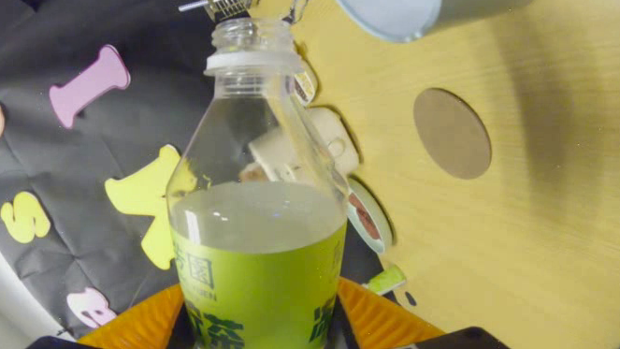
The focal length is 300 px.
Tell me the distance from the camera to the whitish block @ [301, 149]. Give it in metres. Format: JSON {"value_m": 0.092}
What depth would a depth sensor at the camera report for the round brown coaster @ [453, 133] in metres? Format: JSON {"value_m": 0.304}
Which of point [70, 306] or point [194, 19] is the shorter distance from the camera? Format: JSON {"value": "point [194, 19]"}
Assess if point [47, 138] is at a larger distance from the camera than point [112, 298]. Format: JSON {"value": false}
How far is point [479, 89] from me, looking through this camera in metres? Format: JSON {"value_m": 0.233}
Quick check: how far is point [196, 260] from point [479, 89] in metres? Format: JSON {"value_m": 0.269}
